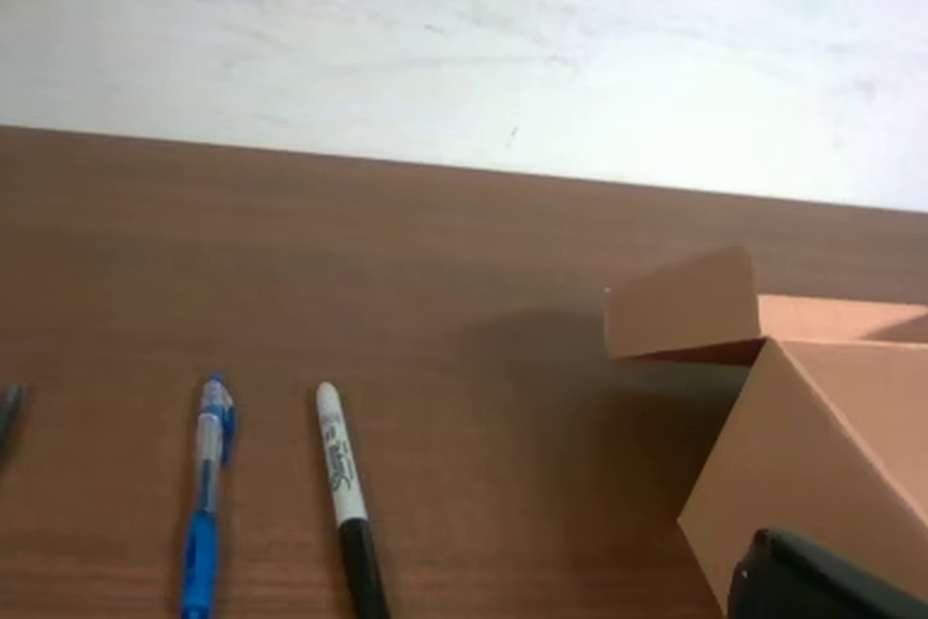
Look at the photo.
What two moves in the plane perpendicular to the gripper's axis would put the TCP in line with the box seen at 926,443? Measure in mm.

Move 230 mm to the right and 123 mm down.

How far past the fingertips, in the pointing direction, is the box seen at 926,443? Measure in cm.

Roughly 19.0 cm.

